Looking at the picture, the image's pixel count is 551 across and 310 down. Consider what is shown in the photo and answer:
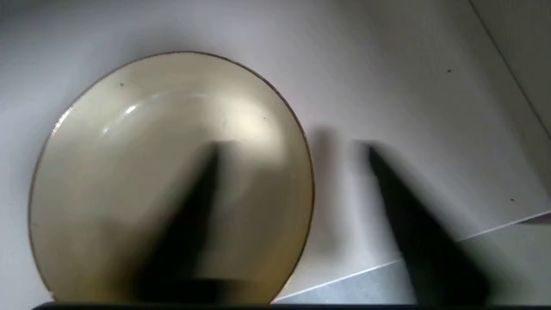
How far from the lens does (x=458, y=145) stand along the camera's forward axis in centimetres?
16.6

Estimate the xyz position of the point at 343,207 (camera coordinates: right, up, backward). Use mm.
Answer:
(41, -32, -170)

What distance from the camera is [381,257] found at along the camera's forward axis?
163mm

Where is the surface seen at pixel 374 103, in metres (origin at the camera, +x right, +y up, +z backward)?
(0.063, 0.032, -0.178)

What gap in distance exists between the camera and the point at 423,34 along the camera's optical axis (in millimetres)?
180

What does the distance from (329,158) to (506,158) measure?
0.101 meters

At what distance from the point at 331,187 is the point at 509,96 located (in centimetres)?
11.7

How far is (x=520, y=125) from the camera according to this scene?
16.2cm

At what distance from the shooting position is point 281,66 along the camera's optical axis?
19.2 cm

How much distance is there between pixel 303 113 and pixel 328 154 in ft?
0.104

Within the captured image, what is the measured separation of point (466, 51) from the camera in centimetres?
17.3

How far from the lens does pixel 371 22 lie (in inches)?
7.39

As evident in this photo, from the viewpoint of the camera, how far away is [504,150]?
0.531 ft

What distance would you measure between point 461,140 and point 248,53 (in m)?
0.147

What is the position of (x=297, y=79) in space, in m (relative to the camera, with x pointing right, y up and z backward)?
(0.015, 0.050, -0.189)

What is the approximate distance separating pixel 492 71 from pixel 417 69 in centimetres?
4.3

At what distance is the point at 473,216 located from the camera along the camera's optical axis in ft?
0.529

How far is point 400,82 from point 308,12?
0.262ft
